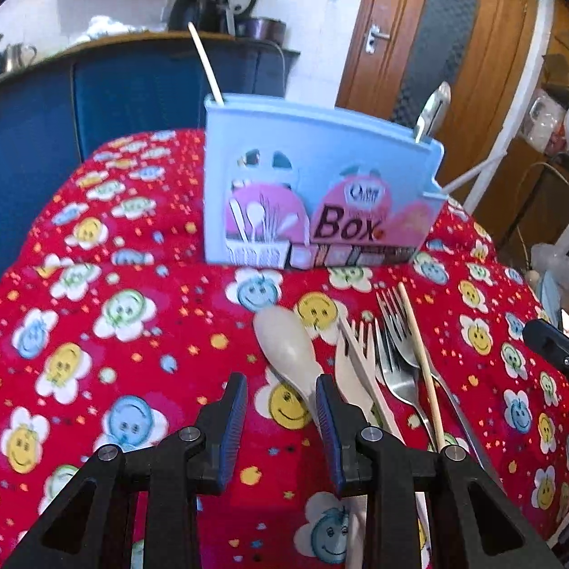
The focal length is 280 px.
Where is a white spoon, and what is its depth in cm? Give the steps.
Location: (281, 335)
Edge pixels: (277, 373), (315, 354)
Size in pixels = sqrt((315 - 277)^2 + (373 - 354)^2) = 42 px
True size ≈ 2.3 cm
Depth = focal length * true size / size in pixels = 280 * 2.3 / 42 = 15.3 cm
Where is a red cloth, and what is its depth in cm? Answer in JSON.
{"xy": [78, 345], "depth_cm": 13.2}
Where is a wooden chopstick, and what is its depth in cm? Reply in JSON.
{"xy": [419, 347], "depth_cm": 15.4}
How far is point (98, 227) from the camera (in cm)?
19.9
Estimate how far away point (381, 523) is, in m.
0.045
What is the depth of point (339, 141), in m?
0.135
